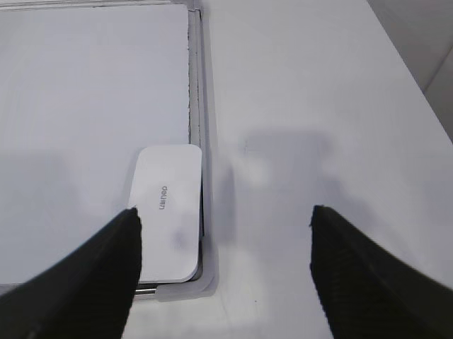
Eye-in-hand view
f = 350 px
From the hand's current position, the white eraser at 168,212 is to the left.
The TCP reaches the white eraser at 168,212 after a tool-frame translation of 0.044 m to the left, 0.087 m down and 0.142 m forward.
